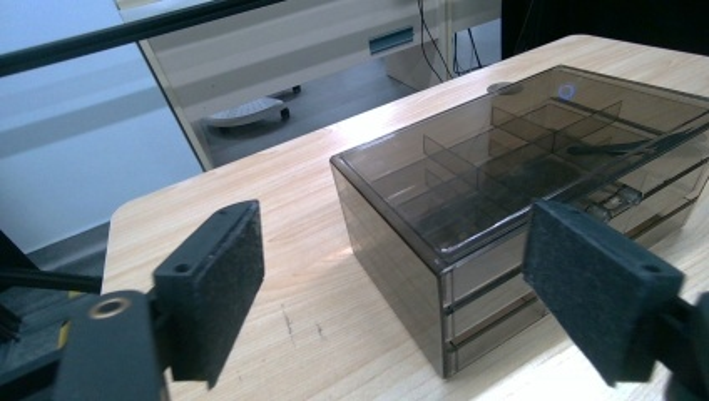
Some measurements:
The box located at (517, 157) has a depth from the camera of 0.27 metres.
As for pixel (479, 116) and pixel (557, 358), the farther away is pixel (479, 116).
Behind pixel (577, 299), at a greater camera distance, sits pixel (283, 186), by 0.35 metres.
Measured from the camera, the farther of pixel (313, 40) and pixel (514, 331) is pixel (313, 40).
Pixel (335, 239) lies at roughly 0.34 metres from the camera.
